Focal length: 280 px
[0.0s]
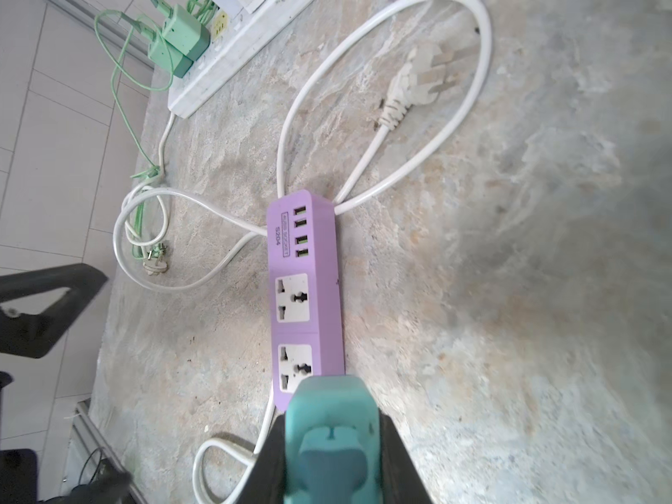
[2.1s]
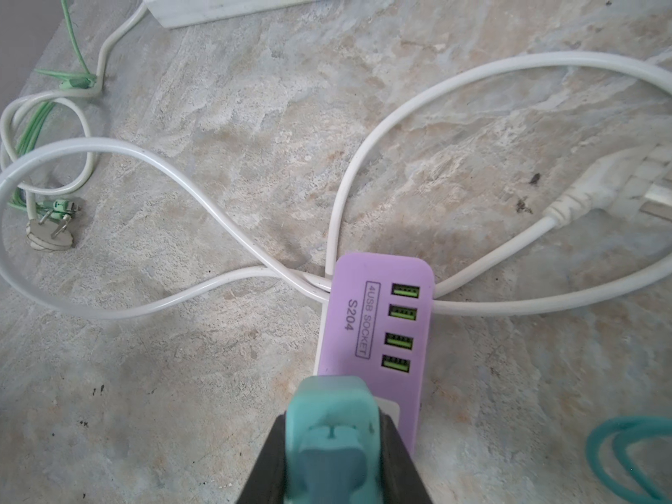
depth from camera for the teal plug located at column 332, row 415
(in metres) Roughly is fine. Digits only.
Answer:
0.07
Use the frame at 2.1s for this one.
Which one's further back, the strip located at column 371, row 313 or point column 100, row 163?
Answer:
point column 100, row 163
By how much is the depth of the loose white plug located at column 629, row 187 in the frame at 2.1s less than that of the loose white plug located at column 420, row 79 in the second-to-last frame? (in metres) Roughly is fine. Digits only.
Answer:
0.07
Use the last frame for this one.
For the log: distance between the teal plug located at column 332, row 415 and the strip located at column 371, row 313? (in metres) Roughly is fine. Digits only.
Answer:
0.06
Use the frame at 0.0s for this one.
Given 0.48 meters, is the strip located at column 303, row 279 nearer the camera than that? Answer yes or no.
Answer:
Yes.
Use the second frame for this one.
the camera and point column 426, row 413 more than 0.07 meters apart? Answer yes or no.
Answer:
Yes.
